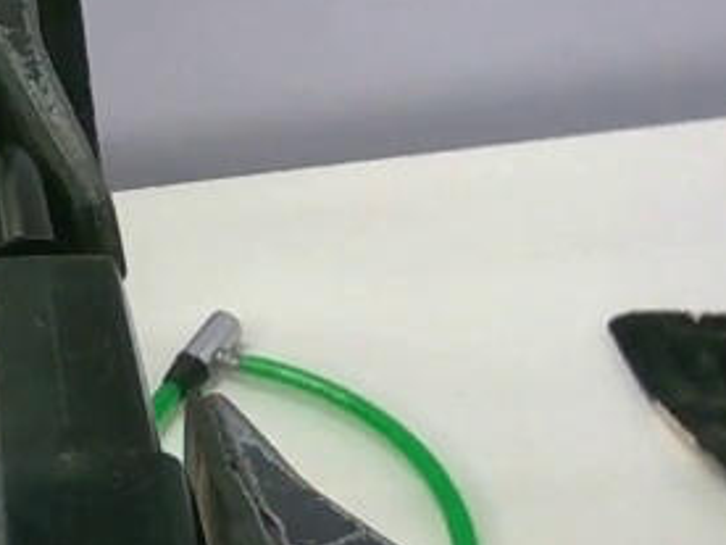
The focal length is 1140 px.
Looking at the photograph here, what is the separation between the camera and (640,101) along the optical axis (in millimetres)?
871

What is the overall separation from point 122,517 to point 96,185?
2.77 inches

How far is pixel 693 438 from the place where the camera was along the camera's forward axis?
610 millimetres

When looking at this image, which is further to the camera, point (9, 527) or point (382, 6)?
point (382, 6)

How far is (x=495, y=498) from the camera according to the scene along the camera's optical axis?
58.5 cm

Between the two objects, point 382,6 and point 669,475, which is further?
point 382,6

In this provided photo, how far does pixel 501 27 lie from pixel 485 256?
17.7 centimetres

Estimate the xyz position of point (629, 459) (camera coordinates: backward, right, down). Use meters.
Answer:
(-0.607, 0.127, 0.093)

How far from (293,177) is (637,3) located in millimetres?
253

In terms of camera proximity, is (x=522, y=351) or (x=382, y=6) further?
(x=382, y=6)

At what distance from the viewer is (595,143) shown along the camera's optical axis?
2.700ft

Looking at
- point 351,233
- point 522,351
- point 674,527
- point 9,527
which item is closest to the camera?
point 9,527

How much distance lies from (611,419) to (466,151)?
25.8 centimetres

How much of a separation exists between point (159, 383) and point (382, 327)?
0.14 metres

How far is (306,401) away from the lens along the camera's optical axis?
0.63 meters

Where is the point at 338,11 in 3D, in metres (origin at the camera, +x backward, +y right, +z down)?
(-0.779, -0.020, -0.174)

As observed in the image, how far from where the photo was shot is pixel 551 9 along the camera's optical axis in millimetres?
810

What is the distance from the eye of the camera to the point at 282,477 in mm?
112

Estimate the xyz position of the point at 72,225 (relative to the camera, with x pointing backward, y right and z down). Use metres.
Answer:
(-0.147, -0.038, -0.006)

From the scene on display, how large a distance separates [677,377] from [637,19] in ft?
0.97

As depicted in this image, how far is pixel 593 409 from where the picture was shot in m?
0.63

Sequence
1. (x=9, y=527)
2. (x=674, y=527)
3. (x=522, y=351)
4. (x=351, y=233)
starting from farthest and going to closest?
(x=351, y=233) → (x=522, y=351) → (x=674, y=527) → (x=9, y=527)

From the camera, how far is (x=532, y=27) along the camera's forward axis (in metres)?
0.82
